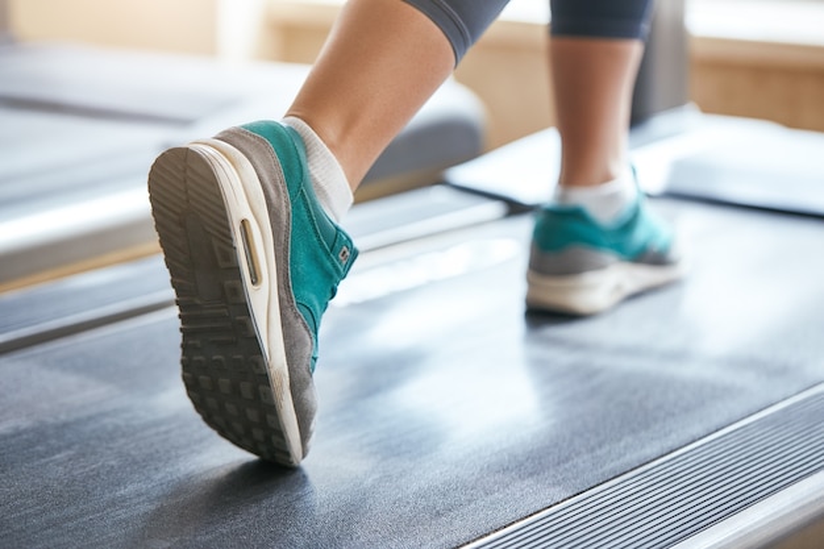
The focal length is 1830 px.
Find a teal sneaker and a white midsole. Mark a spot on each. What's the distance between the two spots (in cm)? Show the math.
Teal sneaker: at (249, 282), depth ≈ 134.8 cm
White midsole: at (266, 287), depth ≈ 136.3 cm
Offset across the image ≈ 1.2 cm
Depth offset = 136.3 - 134.8 = 1.5 cm
Straight-line distance = √(offset across the image² + depth offset²) = √(1.2² + 1.5²) = 1.9 cm
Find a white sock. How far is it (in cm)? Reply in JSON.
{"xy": [324, 171], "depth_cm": 139.4}
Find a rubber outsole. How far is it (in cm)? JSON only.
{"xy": [215, 306], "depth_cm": 135.6}
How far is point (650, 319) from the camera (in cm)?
189.0
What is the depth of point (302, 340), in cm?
139.4
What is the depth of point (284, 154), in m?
1.371
